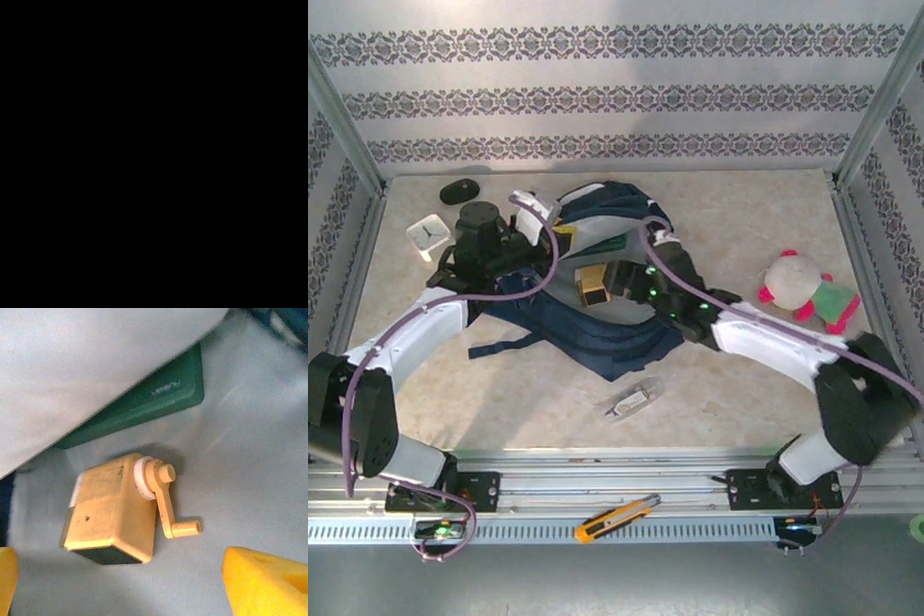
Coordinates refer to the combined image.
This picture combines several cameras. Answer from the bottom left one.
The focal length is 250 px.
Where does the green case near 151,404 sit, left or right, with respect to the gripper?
right
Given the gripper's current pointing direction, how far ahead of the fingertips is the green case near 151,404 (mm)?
147 mm
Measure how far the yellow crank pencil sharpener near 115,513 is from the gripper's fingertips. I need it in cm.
7.8 cm
